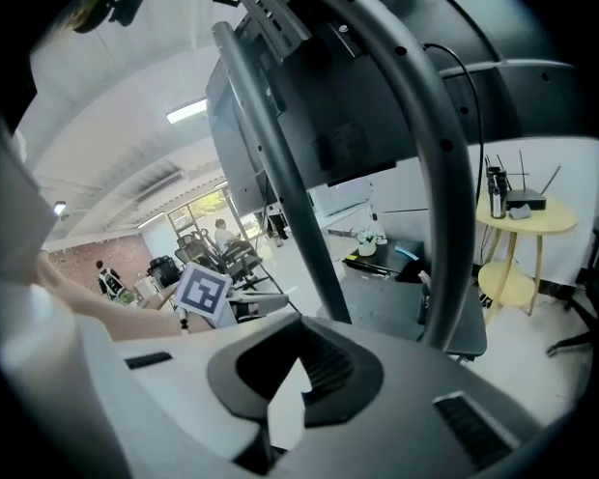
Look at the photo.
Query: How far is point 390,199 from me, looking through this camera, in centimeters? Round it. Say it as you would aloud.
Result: ninety centimetres
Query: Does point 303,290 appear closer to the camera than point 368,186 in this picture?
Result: no
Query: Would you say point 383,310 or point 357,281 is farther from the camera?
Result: point 357,281
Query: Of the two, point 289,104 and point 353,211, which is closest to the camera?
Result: point 289,104
